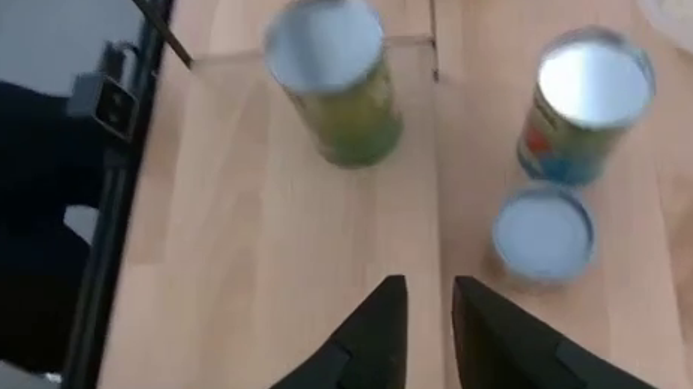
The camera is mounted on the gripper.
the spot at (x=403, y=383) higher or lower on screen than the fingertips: lower
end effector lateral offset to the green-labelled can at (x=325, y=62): 45mm left
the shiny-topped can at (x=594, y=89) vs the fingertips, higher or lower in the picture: higher
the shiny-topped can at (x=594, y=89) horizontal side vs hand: right
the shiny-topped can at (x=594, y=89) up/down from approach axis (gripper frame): 28mm up
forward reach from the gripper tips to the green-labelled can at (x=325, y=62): 177mm
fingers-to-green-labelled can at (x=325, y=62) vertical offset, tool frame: 44mm up
